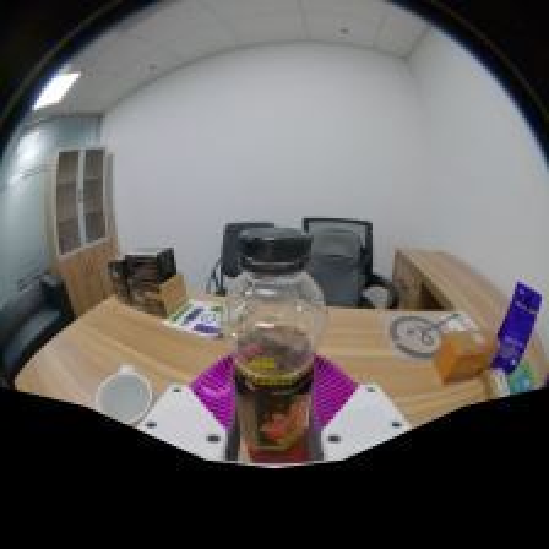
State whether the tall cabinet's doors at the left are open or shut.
Shut
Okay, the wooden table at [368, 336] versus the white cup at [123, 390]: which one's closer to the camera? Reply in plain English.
It's the white cup.
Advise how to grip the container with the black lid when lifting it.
Grip it gently but firmly around its body and keep it upright, rather than lifting it by the lid.
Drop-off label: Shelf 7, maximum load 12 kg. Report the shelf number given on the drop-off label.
The label gives shelf 7.
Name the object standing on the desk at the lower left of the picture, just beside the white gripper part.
It is a white cup.
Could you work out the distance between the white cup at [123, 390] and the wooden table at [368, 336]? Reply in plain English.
Approximately 0.470 m.
